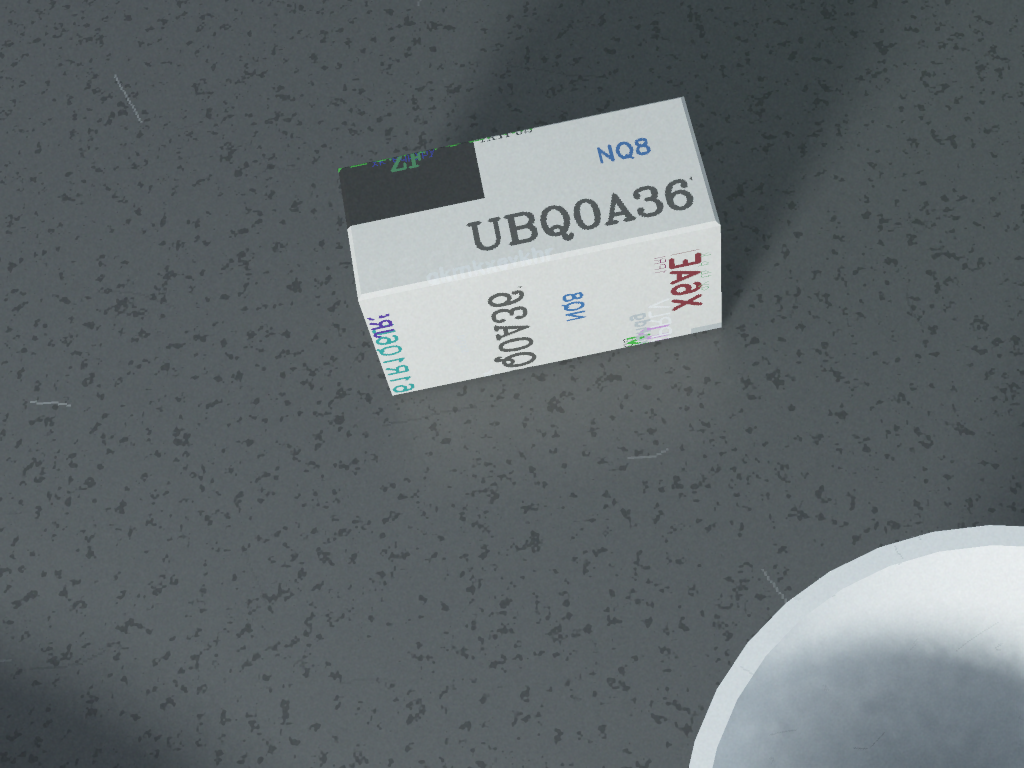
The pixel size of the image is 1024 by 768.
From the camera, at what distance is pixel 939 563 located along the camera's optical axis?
0.779 ft

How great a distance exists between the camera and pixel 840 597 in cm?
23.5

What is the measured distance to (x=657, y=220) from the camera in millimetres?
327

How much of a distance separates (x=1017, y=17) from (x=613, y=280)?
126mm

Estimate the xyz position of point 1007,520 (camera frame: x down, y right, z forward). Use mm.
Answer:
(26, 96, 333)

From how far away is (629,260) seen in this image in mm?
331

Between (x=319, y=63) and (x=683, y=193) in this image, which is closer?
(x=683, y=193)

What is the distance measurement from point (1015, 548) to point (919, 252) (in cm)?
14.0

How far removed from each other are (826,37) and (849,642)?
18.9 cm

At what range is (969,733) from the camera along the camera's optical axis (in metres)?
0.279

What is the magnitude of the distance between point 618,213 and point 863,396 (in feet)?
0.213

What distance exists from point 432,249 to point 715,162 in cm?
8.2

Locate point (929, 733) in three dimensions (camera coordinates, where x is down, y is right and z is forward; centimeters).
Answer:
(5.7, 6.8, 27.9)

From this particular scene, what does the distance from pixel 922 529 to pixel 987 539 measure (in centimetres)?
10.0

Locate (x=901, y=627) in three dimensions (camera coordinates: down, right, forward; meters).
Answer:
(0.035, 0.056, 0.249)

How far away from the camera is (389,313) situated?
1.091 ft

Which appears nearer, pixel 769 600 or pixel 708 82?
pixel 769 600

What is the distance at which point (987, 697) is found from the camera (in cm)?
26.9

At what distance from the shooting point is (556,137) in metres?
0.339

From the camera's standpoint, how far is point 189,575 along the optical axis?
346mm

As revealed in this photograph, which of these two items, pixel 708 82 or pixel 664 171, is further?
pixel 708 82
